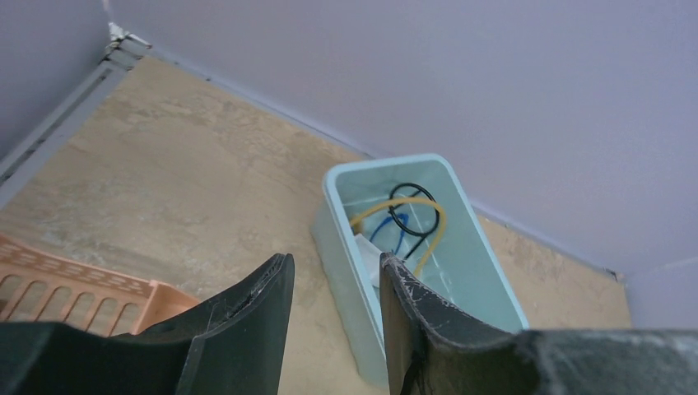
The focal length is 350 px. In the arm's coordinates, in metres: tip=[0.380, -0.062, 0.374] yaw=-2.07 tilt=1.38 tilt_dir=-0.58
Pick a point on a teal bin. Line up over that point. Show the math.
Teal bin: at (461, 273)
Spot straight below the gripper: (226, 356)
Offset right in the picture ≈ 0.308 m
Offset up in the picture ≈ 0.121 m
Picture right, in the arm's axes = (cos(yaw), sin(yaw)) = (cos(-2.07), sin(-2.07)) = (-0.479, -0.878)
Picture up, in the arm's axes = (-sin(yaw), cos(yaw)) = (0.878, -0.479)
Move = offset right * picture right + offset up * picture up = 0.308 * (-0.479, -0.878) + 0.121 * (0.878, -0.479) = (-0.041, -0.328) m
Goal = tip + move = (0.380, -0.062) + (-0.041, -0.328) = (0.339, -0.390) m
Length of the move = sqrt((-0.041)^2 + (-0.328)^2) = 0.331 m
Lined up before moving (within 0.02 m)? 0.331 >= 0.02, so no
